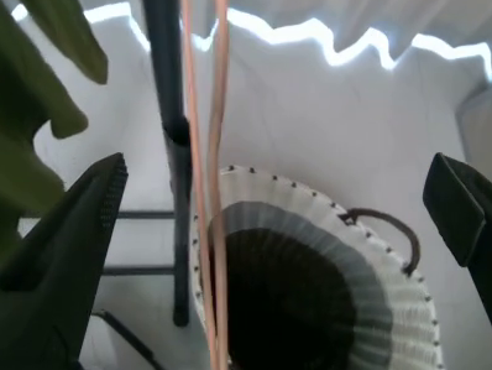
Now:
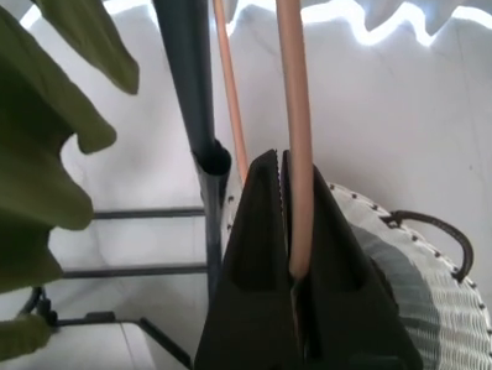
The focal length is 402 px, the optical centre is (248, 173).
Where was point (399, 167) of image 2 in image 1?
[362, 181]
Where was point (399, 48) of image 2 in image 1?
[365, 71]
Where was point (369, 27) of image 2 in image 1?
[337, 49]
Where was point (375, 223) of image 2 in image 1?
[333, 221]
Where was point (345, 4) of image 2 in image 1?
[315, 26]
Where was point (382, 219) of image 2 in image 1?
[340, 217]
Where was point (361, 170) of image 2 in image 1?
[326, 181]
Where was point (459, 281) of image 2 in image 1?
[408, 276]
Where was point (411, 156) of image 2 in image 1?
[373, 171]
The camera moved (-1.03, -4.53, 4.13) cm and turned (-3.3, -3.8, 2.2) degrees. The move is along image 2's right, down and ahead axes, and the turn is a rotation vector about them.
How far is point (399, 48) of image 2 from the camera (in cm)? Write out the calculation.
Same point in image 1: (365, 71)
Lens distortion: small
Without the rotation = (365, 71) rotated by (3.3, 3.8, -2.2) degrees = (392, 38)
Shift in y = 38 - 48 = -10 px
Pixels from centre = 38 - 173 = -135 px
Depth = (focal length * move down - pixels from centre * move ahead) / shift = (402 * (-4.53) - (-135) * 4.13) / (-10) = (-1821.06 - (-557.55)) / (-10) = -1263.51 / (-10) = 126.4 cm
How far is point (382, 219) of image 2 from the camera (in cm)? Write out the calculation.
Same point in image 1: (340, 217)
Lens distortion: small
Without the rotation = (340, 217) rotated by (3.3, 3.8, -2.2) degrees = (369, 190)
Shift in y = 190 - 219 = -29 px
Pixels from centre = 190 - 173 = 17 px
Depth = (focal length * move down - pixels from centre * move ahead) / shift = (402 * (-4.53) - 17 * 4.13) / (-29) = (-1821.06 - 70.21) / (-29) = -1891.27 / (-29) = 65.2 cm
